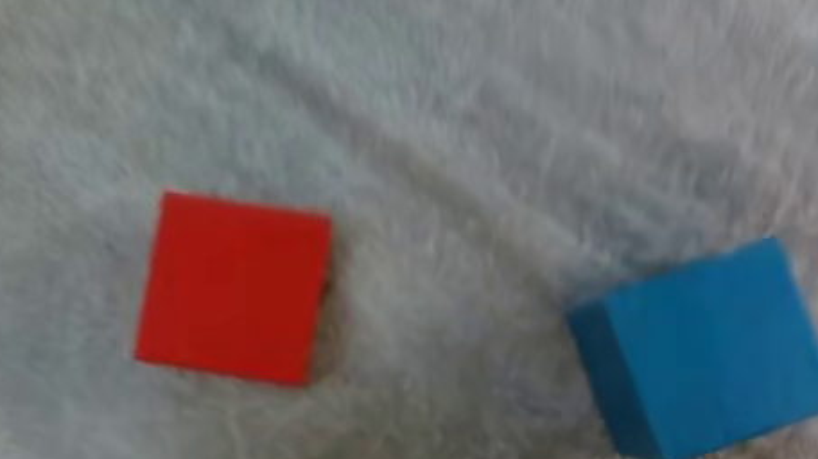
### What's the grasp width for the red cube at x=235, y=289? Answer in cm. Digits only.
3.7

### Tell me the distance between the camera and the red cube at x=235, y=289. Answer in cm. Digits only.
23.4

